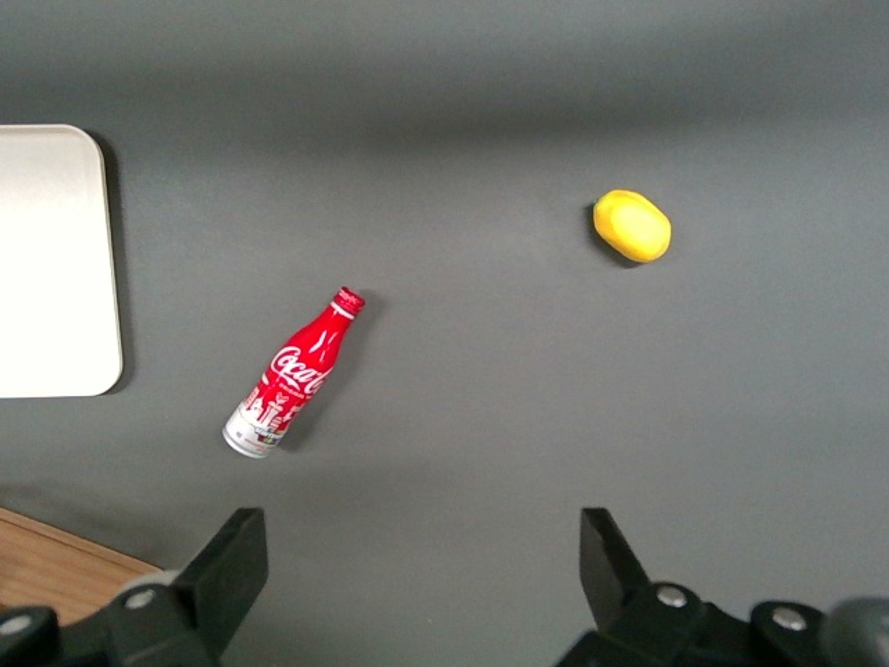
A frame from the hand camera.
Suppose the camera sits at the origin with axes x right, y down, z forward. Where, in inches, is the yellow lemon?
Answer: (6.8, -4.0, 20.1)
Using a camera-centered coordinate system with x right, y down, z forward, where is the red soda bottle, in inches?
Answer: (-5.9, 1.4, 20.3)
